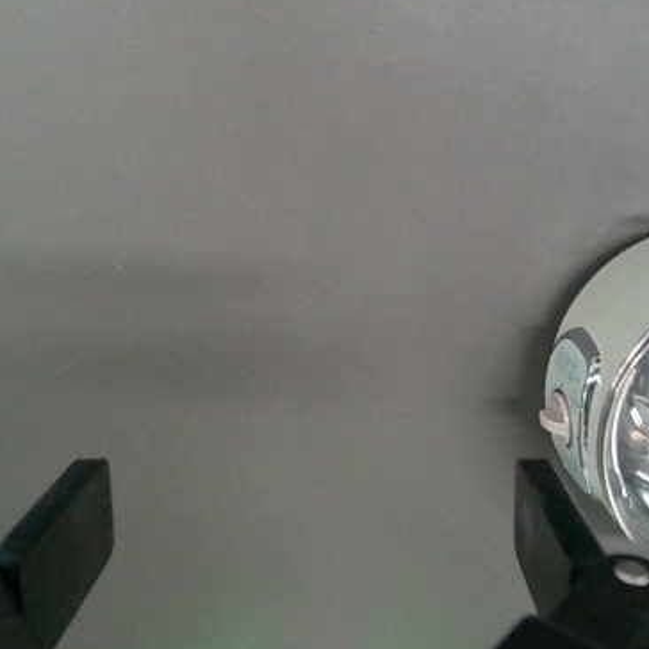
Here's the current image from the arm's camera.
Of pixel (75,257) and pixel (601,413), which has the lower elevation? pixel (75,257)
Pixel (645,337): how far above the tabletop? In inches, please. 4.8
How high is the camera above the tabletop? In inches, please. 21.6
